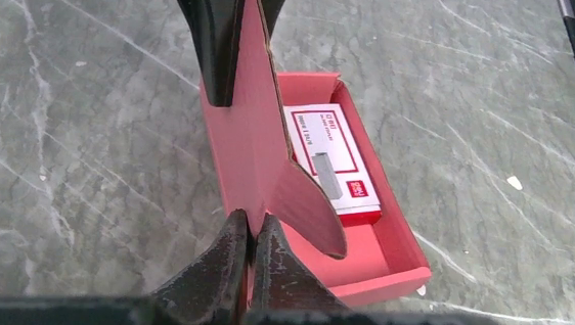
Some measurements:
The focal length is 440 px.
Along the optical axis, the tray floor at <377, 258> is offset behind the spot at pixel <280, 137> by 108 millimeters.
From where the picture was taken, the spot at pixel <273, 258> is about 100 millimeters away.
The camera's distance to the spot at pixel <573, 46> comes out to 389 millimeters.
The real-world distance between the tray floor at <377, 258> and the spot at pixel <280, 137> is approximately 129 millimeters.
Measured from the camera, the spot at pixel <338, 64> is 305 millimeters away.
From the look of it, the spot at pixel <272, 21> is 133 millimeters from the camera.
